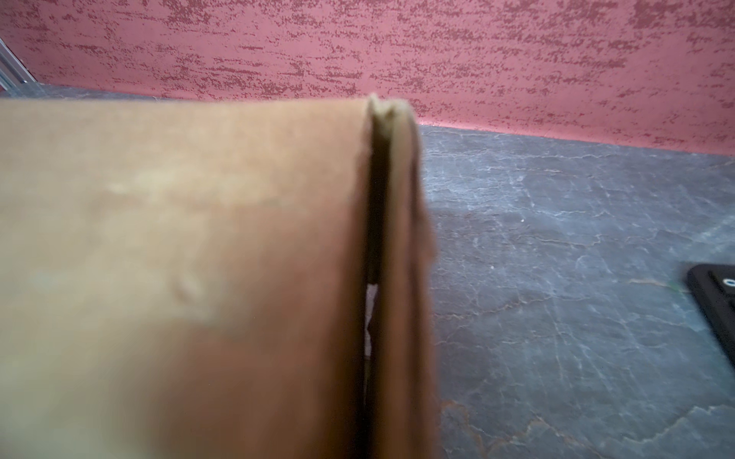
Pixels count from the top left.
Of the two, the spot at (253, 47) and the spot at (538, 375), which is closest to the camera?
Going with the spot at (538, 375).
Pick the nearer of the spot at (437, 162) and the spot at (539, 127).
It's the spot at (437, 162).
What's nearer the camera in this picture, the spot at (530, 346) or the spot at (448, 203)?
It looks like the spot at (530, 346) is nearer.
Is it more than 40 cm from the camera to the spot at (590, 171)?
no
